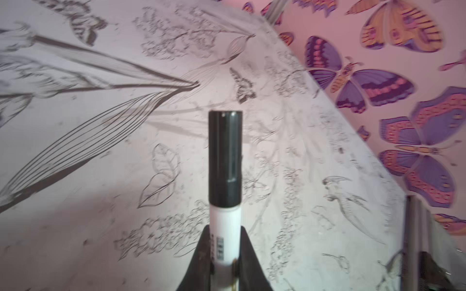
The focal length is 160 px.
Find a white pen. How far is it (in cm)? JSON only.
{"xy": [225, 271], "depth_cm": 6.3}
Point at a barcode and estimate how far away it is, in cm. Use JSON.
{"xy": [219, 238], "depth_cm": 6.5}
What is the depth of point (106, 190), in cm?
14.5
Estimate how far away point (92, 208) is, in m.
0.14
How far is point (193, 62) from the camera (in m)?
0.29
